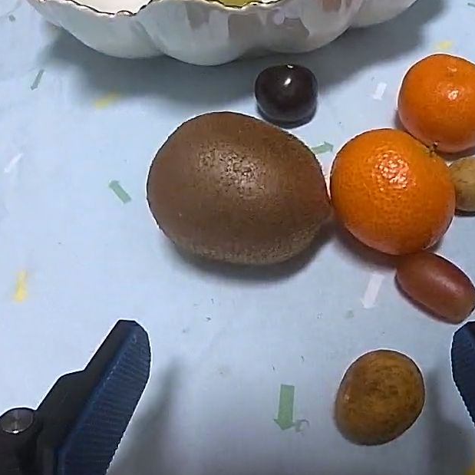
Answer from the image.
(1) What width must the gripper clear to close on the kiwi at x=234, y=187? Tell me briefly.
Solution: Just about 6 cm.
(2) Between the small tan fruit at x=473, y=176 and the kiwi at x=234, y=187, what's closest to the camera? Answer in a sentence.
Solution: It looks like the kiwi is nearer.
